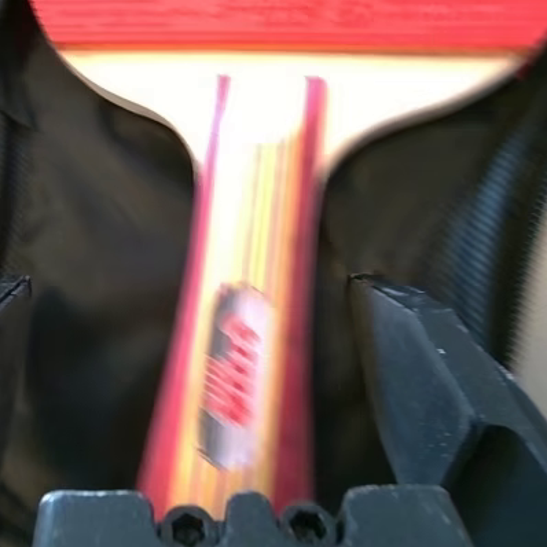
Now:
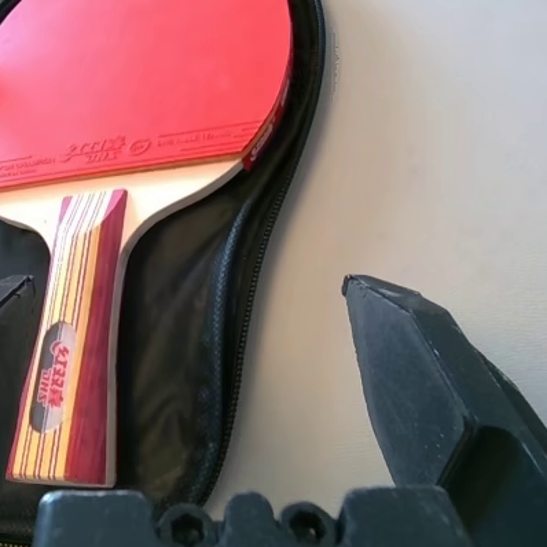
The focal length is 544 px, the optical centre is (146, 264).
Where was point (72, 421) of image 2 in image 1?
[272, 454]
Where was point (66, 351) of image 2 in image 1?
[253, 334]
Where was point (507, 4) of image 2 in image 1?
out of view
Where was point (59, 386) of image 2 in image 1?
[244, 393]
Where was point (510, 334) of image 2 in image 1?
out of view
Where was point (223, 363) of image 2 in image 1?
hidden
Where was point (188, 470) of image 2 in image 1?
hidden
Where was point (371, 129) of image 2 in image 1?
out of view
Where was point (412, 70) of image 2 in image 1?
out of view
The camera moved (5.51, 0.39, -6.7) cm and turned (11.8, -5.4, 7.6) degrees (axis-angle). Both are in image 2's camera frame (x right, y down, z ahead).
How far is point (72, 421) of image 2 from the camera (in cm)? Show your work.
Match in image 1: (272, 454)
Lens distortion: small
Without the rotation = (272, 454) rotated by (-11.8, 5.4, -7.6) degrees = (379, 574)
Shift in x = 379 - 72 = 307 px
Pixels from centre = 379 - 146 = 233 px
Depth = (focal length * move right - pixels from centre * move ahead) / shift = (544 * 5.51 - 233 * (-6.7)) / 307 = (2997.44 - (-1561.1)) / 307 = 4558.54 / 307 = 14.8 cm
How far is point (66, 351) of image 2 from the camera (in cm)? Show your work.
Match in image 1: (253, 334)
Lens distortion: small
Without the rotation = (253, 334) rotated by (-11.8, 5.4, -7.6) degrees = (331, 436)
Shift in x = 331 - 66 = 265 px
Pixels from centre = 331 - 146 = 185 px
Depth = (focal length * move right - pixels from centre * move ahead) / shift = (544 * 5.51 - 185 * (-6.7)) / 265 = (2997.44 - (-1239.5)) / 265 = 4236.94 / 265 = 16.0 cm
